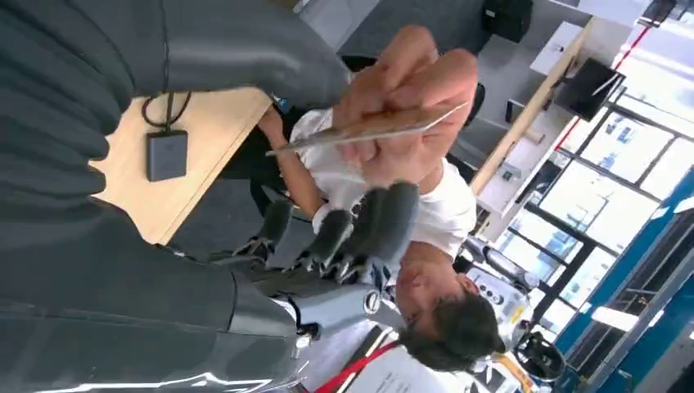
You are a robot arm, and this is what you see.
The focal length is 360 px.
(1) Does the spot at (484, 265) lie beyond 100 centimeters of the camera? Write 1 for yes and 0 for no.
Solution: 1
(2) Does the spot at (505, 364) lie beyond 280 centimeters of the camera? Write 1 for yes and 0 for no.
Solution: 0
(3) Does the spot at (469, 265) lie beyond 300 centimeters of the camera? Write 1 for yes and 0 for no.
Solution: 0
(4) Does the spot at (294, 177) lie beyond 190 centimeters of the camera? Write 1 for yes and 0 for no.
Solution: 0
